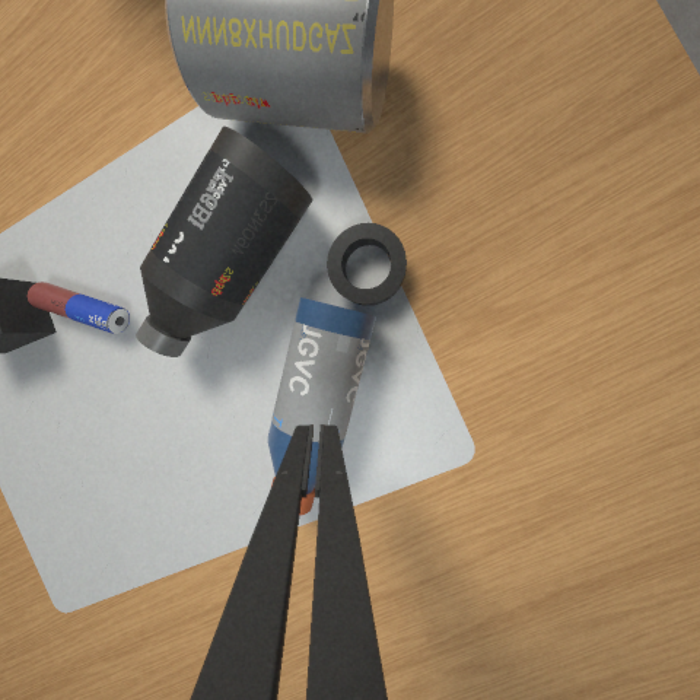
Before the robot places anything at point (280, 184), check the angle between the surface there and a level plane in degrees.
48

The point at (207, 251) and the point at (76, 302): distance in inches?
5

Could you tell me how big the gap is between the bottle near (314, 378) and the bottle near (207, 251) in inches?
1

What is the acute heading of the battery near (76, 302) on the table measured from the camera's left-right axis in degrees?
17

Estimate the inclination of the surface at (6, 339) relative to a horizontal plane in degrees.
90

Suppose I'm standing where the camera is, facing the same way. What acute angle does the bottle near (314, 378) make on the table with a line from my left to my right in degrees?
76

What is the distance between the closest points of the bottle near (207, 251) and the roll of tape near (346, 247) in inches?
1

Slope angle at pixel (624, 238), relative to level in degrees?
0

